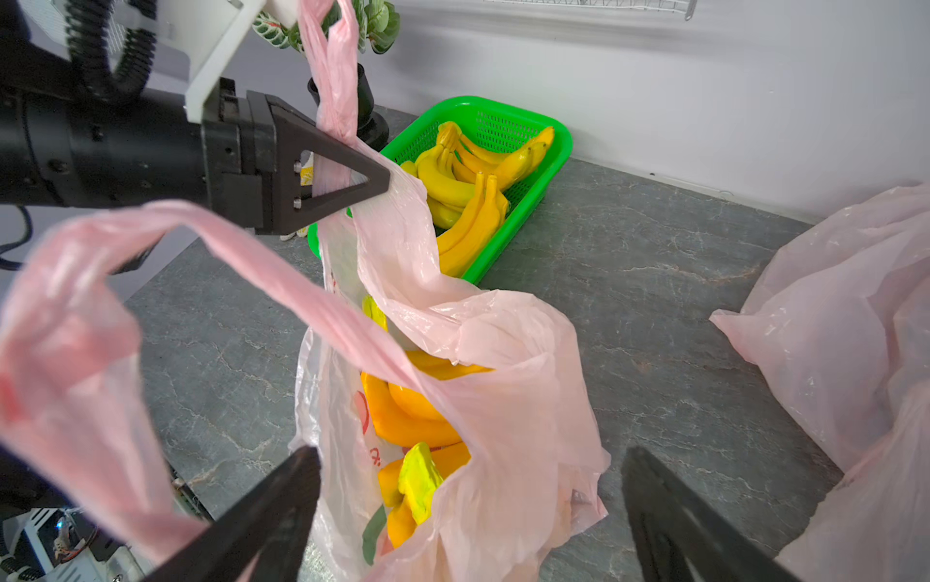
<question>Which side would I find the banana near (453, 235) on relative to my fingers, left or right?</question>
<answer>Left.</answer>
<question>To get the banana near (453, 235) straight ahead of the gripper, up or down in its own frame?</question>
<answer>Down.</answer>
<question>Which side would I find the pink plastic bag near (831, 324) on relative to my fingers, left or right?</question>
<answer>Right.</answer>
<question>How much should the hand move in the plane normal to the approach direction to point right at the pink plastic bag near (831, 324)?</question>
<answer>33.4 centimeters to the right / 7.8 centimeters down.</answer>
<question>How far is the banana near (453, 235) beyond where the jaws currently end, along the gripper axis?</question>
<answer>34.2 centimeters.</answer>
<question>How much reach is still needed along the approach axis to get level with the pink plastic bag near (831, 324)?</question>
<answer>19.3 centimeters.</answer>
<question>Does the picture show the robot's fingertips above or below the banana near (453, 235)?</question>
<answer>Below.</answer>
